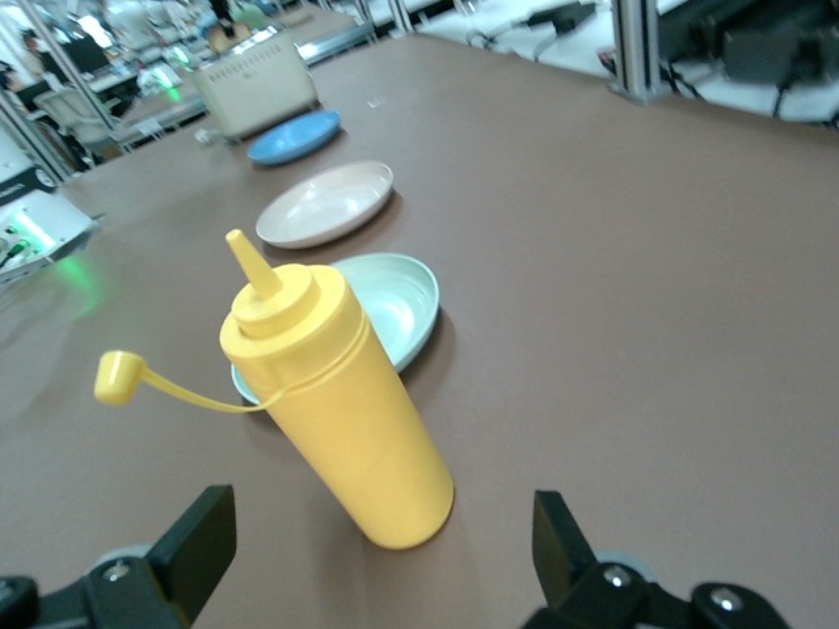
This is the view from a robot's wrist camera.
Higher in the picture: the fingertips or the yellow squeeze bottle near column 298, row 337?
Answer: The yellow squeeze bottle near column 298, row 337.
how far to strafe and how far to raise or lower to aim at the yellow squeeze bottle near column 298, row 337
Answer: 3.4 cm left, 5.0 cm up.
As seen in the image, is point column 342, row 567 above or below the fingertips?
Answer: Below.
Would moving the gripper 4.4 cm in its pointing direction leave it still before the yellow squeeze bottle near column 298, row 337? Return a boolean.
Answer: False
